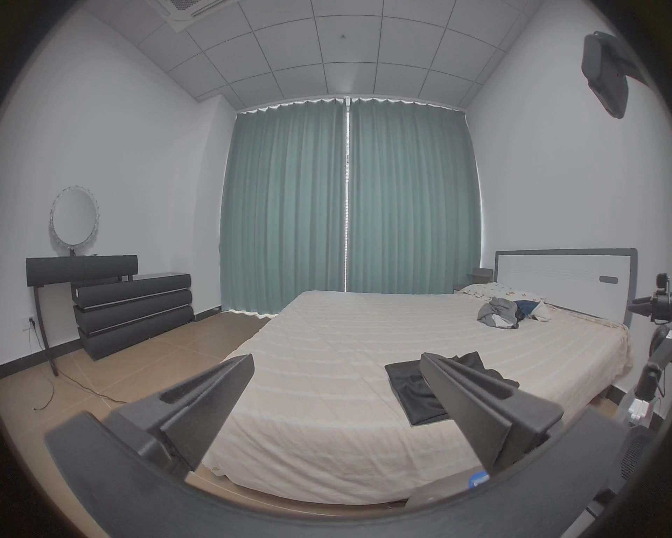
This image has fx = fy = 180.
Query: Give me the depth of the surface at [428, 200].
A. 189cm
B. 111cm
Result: A
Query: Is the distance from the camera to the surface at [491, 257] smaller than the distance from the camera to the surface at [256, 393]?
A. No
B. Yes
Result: A
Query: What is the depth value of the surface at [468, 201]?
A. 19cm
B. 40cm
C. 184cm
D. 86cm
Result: C
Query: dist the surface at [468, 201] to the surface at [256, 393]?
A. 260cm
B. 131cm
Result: A
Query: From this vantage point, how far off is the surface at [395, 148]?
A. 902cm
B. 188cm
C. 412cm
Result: B
